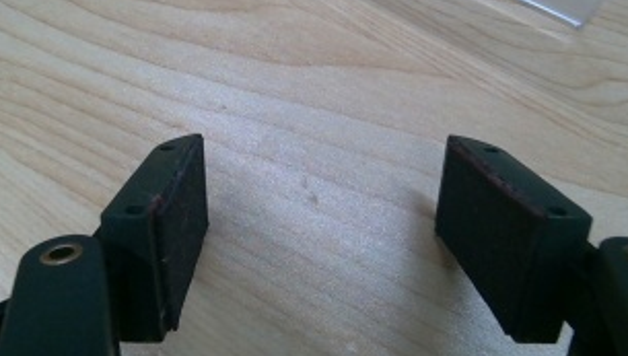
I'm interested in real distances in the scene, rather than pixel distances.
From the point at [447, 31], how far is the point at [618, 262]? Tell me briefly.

Looks like 97 mm.

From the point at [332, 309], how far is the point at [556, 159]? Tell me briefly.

Looks like 74 mm.

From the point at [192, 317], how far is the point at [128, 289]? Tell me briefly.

Looks like 37 mm.

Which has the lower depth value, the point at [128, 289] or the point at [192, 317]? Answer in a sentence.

The point at [128, 289] is closer.

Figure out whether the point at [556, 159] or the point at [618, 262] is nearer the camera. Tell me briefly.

The point at [618, 262], I think.

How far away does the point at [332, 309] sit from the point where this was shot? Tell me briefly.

Depth: 103 mm.

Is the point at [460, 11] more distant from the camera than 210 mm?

no

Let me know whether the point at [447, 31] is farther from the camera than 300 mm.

no

